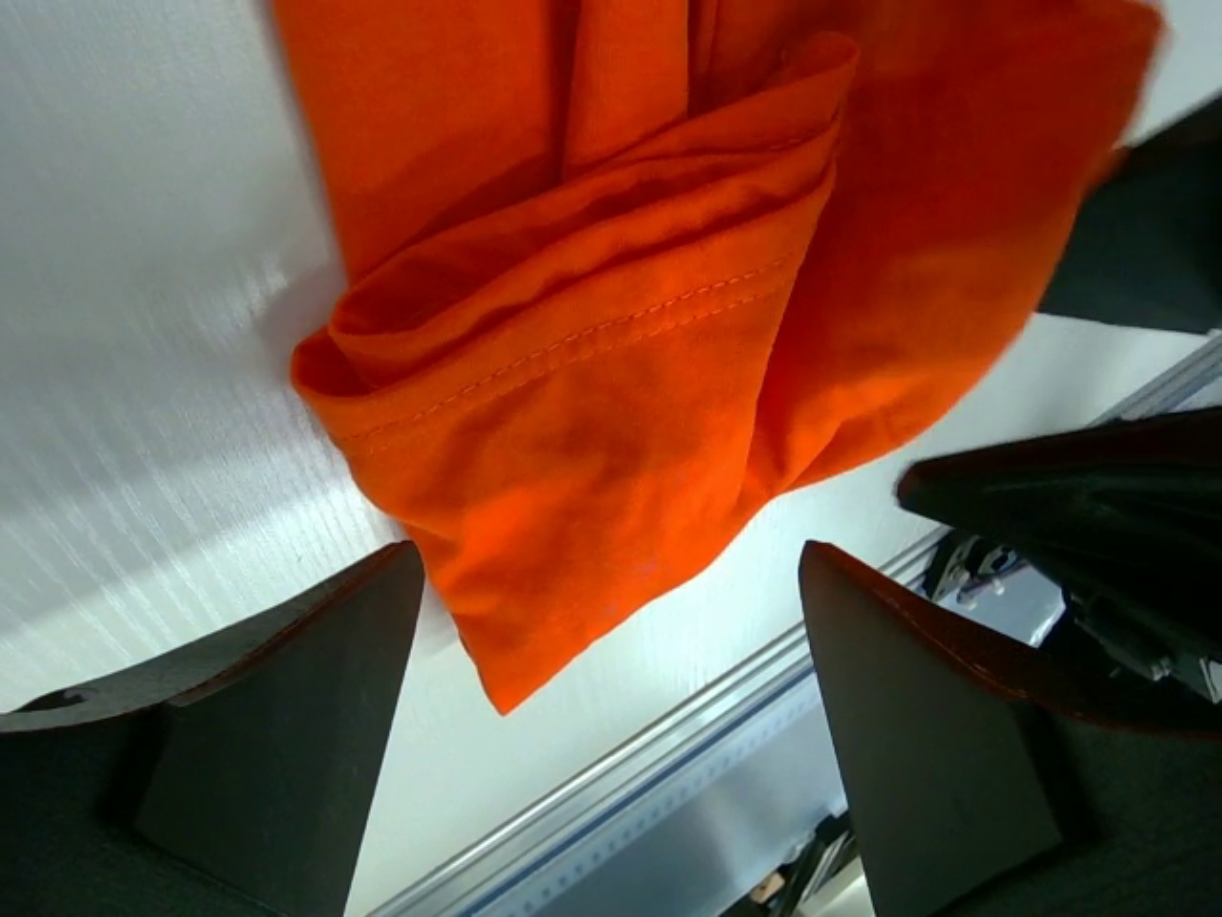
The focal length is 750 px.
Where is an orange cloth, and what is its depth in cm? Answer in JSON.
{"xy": [684, 256], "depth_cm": 14.9}
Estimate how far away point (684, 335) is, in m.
0.160
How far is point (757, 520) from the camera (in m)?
0.302
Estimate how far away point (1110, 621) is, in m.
0.440
